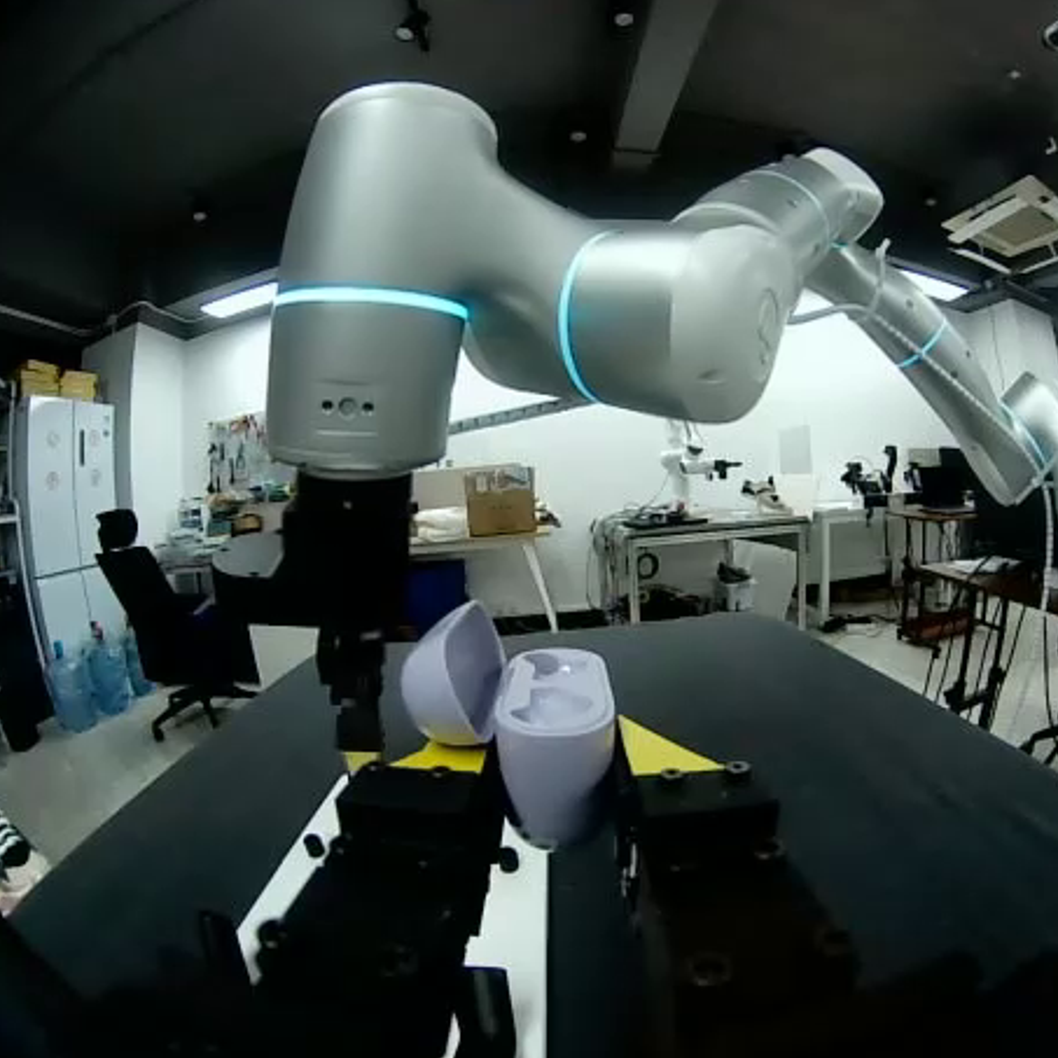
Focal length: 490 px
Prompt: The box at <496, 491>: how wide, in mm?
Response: 347 mm

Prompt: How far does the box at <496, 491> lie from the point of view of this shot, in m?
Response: 2.486 m

